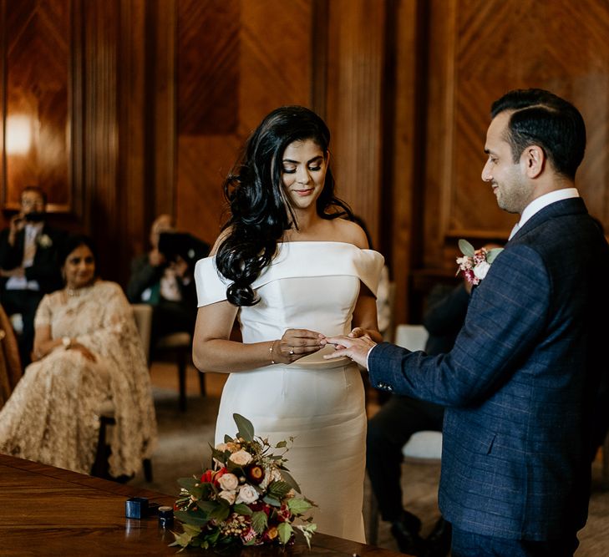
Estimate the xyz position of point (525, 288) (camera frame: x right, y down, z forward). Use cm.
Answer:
(47, 2, 203)

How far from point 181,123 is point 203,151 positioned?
1.20 ft

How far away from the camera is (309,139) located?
2.83m

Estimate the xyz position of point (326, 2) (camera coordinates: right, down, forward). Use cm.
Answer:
(17, -222, 766)

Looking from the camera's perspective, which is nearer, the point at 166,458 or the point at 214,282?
the point at 214,282

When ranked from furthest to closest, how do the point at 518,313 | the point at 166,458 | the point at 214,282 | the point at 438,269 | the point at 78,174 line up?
the point at 78,174
the point at 438,269
the point at 166,458
the point at 214,282
the point at 518,313

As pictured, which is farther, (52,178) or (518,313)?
(52,178)

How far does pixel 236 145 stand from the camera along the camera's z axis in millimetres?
8359

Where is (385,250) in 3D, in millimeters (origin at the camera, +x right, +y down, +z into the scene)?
(629, -214, 7383)

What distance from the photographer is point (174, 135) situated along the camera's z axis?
8711mm

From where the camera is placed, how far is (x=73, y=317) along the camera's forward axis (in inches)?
203

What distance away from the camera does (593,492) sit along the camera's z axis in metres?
5.18

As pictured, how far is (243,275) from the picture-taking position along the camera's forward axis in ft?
9.29

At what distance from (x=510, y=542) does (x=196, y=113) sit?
693cm

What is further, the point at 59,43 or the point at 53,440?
the point at 59,43

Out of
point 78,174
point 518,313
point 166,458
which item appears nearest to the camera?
point 518,313

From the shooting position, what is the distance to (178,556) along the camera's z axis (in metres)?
1.99

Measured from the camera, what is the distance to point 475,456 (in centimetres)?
217

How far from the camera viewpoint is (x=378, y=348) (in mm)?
2318

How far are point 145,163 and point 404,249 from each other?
2.83 m

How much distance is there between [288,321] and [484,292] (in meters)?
0.92

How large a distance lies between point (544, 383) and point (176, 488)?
11.0 feet

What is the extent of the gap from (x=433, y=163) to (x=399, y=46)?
3.05 feet
